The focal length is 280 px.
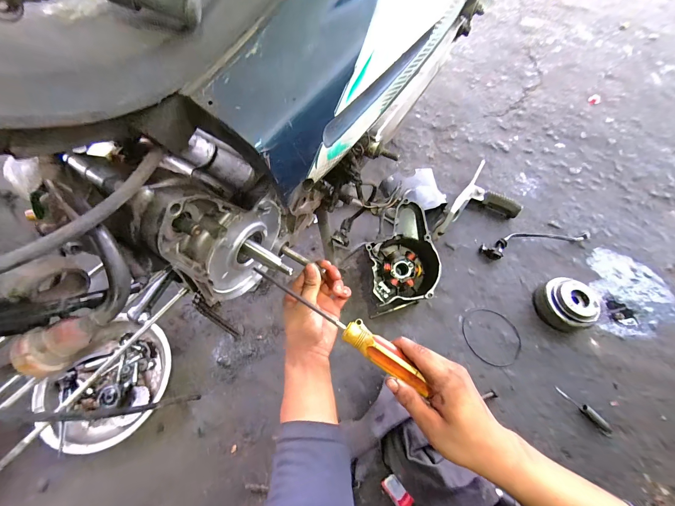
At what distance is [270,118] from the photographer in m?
0.18

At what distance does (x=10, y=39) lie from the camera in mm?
124

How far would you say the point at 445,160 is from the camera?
2.656ft

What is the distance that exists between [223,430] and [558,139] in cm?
116.6

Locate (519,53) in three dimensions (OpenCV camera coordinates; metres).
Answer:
(0.686, -0.753, 1.071)

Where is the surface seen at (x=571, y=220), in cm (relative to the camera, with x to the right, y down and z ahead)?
(61.1, -8.6, 74.4)

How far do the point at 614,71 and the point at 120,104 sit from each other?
5.140ft

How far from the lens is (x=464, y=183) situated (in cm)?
77.5

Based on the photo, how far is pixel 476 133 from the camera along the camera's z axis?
2.876 ft

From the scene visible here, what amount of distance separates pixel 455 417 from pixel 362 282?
377 mm

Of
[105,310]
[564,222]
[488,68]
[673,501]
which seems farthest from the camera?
[488,68]

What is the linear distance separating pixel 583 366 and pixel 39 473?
38.17 inches

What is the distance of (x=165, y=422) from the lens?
0.49 metres

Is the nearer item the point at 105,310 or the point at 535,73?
the point at 105,310

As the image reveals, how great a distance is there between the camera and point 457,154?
2.718ft

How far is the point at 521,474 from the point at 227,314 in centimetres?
51.9

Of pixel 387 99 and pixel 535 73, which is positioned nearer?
pixel 387 99

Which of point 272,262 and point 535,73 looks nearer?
point 272,262

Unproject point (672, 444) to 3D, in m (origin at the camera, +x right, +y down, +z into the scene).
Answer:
(0.599, 0.343, 0.508)

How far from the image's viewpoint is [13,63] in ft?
0.40

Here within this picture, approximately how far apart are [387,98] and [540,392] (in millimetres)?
596

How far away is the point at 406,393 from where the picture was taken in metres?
0.29

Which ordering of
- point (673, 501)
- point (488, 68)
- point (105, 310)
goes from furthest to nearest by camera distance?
point (488, 68)
point (673, 501)
point (105, 310)
